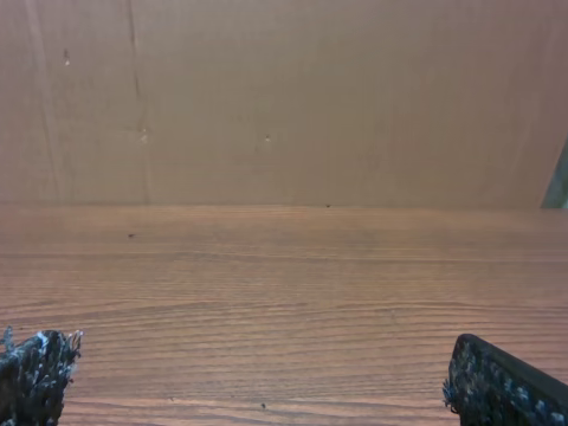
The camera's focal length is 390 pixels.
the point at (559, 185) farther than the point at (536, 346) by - 29.7 centimeters
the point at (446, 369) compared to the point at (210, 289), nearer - the point at (446, 369)
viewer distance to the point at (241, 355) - 33.8 centimeters
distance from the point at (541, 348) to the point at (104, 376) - 38.2 centimeters
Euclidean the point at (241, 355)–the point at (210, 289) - 10.6 centimeters
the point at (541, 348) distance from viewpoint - 35.3 centimeters
